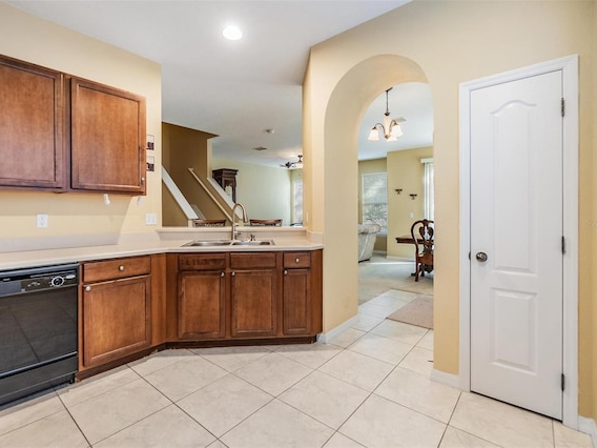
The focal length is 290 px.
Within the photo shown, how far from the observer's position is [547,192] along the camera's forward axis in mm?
1725

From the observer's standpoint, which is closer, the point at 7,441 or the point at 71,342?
the point at 7,441

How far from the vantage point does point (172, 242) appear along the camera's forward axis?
294 cm

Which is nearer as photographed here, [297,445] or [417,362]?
[297,445]

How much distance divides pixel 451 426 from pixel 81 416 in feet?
7.07

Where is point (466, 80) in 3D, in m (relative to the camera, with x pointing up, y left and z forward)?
(0.96, -1.11, 1.97)

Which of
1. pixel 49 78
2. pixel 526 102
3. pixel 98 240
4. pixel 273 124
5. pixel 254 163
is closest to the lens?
pixel 526 102

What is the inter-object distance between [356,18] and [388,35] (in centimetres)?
31

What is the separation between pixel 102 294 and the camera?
211 cm

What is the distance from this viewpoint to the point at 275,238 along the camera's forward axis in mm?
3288

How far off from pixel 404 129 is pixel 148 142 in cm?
466

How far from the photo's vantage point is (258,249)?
257 centimetres

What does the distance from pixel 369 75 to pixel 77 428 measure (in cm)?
334

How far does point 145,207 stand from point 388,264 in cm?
551

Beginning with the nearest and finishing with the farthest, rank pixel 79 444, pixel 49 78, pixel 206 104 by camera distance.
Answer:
1. pixel 79 444
2. pixel 49 78
3. pixel 206 104

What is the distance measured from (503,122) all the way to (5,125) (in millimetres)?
3326

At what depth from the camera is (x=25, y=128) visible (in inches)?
80.1

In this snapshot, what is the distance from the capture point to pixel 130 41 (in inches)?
103

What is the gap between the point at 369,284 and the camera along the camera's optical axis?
4950mm

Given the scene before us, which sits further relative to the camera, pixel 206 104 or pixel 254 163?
pixel 254 163

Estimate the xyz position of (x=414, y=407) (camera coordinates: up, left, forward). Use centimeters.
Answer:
(-114, -72, 183)

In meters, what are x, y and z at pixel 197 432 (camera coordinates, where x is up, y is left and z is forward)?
(-1.15, 0.56, 1.57)

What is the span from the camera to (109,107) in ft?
8.01
